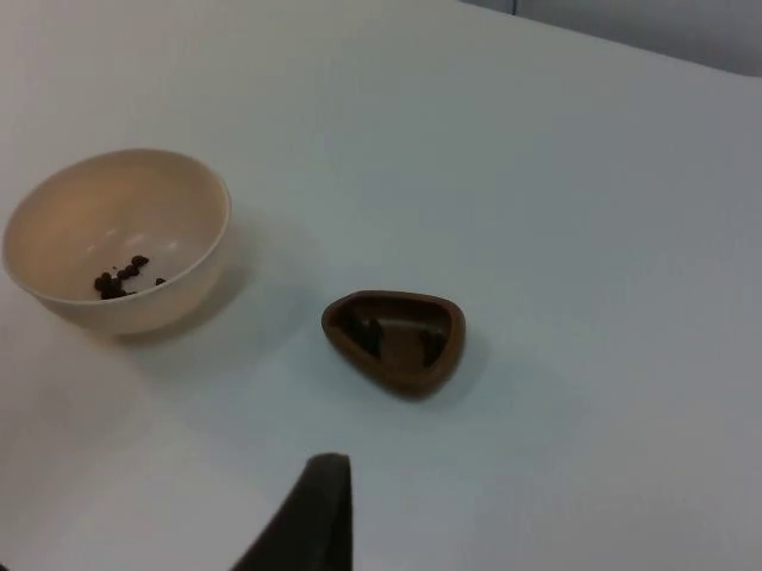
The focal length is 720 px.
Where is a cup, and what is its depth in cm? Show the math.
Position in the image: (398, 378)
Edges: (325, 333), (462, 352)
Size in the image = sqrt((462 - 325)^2 + (352 - 333)^2) = 138 px
True size: about 8.9 cm
Depth = focal length * true size / size in the image = 720 * 8.9 / 138 = 46.4 cm
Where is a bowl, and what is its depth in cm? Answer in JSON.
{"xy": [120, 209], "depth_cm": 53.4}
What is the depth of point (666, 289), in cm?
50.8
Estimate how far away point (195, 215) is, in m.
0.528
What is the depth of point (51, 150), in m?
0.631
